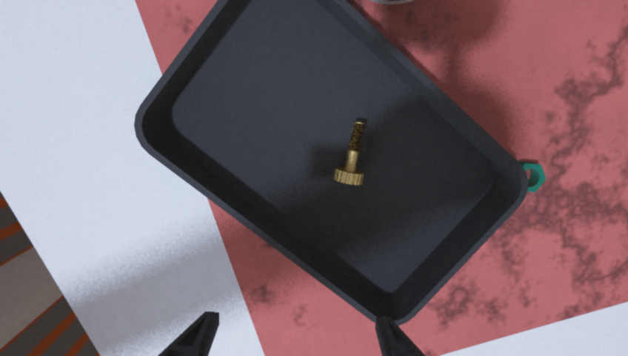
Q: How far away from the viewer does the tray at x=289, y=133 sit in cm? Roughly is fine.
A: 25 cm
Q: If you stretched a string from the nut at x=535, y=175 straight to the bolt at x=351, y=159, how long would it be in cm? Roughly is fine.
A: 13 cm
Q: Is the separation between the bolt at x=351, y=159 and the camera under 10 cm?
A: No
